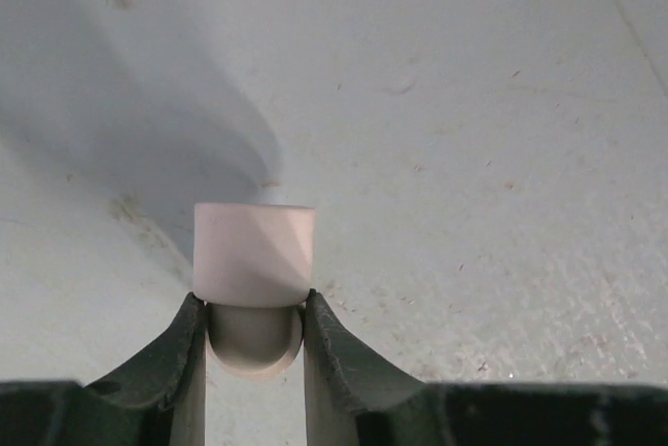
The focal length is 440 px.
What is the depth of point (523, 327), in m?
0.17
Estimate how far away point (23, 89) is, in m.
0.15
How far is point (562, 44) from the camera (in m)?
0.14
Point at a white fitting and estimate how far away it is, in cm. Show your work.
Location: (253, 239)
Opposite edges: (194, 288), (308, 293)
Size in pixels = sqrt((308 - 194)^2 + (293 - 288)^2) = 114 px
Physical size: about 3.5 cm
Distance = focal length * physical size / size in pixels = 440 * 3.5 / 114 = 13.5 cm
